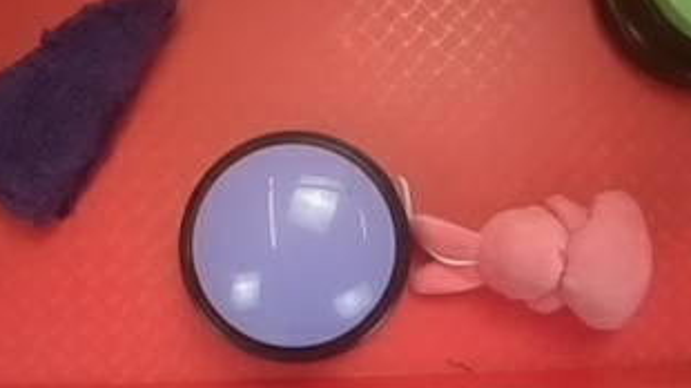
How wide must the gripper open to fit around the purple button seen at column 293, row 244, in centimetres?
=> 8.3 centimetres
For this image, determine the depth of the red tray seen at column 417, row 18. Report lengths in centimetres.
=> 29.5 centimetres
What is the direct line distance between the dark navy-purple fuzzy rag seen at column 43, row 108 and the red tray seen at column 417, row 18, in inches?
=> 5.9 inches
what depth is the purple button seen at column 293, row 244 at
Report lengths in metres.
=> 0.259 metres
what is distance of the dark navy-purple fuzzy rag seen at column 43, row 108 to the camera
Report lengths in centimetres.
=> 27.8 centimetres
